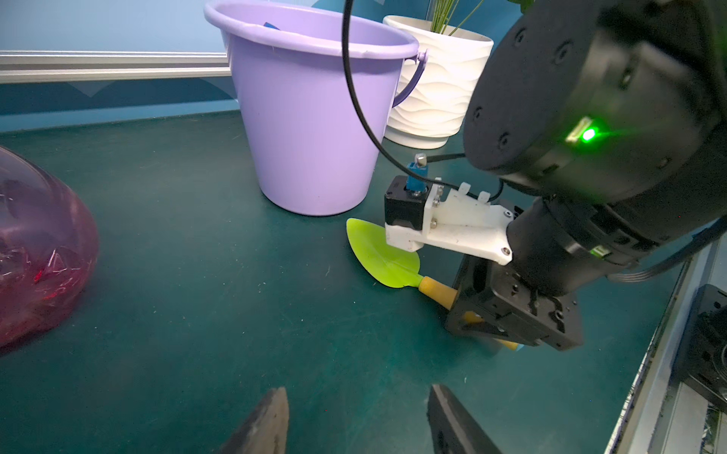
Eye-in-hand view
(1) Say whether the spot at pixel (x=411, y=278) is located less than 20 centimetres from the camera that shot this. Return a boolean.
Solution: false
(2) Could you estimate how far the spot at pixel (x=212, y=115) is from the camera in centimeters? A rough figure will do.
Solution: 45
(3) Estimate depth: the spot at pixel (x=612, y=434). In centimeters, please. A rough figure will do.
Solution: 20
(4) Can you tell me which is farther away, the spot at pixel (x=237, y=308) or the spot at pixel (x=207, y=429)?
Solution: spot at pixel (x=237, y=308)
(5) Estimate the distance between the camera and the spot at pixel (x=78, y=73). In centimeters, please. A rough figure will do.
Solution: 35
